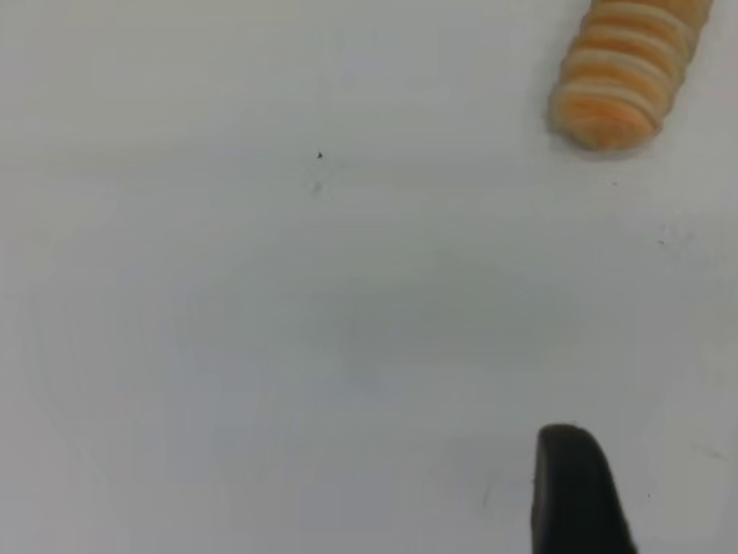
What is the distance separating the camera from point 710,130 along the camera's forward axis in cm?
47.4

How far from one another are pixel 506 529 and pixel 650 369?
0.10 meters

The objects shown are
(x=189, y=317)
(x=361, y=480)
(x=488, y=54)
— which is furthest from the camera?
(x=488, y=54)

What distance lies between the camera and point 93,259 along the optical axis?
0.47 m

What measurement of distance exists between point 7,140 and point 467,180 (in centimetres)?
26.8

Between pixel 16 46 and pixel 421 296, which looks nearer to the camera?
pixel 421 296

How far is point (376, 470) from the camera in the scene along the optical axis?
0.40m

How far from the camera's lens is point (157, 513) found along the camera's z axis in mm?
401

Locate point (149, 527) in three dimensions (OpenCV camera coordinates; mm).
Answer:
(-99, 113, 399)

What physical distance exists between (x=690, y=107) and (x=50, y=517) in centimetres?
38.9

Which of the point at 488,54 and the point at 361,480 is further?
the point at 488,54

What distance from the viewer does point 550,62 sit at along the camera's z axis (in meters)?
0.51

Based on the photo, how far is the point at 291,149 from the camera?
497 mm

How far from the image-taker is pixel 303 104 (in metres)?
0.51

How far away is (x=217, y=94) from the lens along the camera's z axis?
1.714 feet

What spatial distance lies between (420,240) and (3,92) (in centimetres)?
27.5

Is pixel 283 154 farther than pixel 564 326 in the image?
Yes

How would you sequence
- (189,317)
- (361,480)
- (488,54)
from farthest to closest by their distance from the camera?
(488,54)
(189,317)
(361,480)

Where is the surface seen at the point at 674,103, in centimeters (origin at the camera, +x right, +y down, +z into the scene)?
(17.0, -9.7, 48.5)

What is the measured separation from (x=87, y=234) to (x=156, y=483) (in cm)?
15.0

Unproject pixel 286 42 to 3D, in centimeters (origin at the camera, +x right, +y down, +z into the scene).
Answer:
(-5.0, -14.3, 53.7)

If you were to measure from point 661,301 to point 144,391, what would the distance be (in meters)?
0.26

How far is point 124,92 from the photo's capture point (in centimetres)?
53.1
